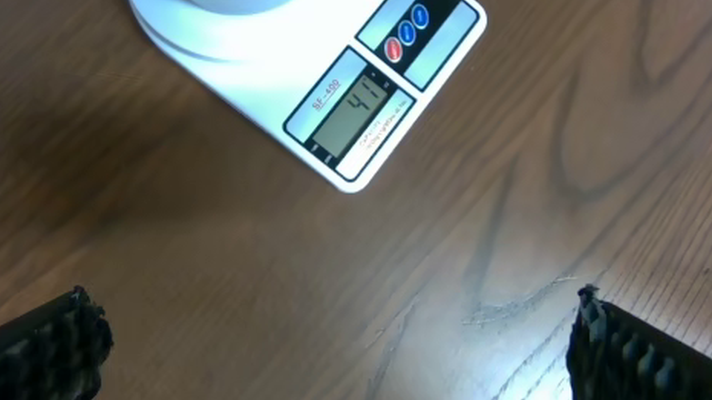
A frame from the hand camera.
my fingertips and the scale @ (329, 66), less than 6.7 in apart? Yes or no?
No.

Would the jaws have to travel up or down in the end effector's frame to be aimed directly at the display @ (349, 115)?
Down.

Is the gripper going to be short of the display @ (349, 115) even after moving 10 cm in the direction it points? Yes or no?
Yes.

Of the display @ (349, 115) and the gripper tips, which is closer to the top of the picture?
The display @ (349, 115).

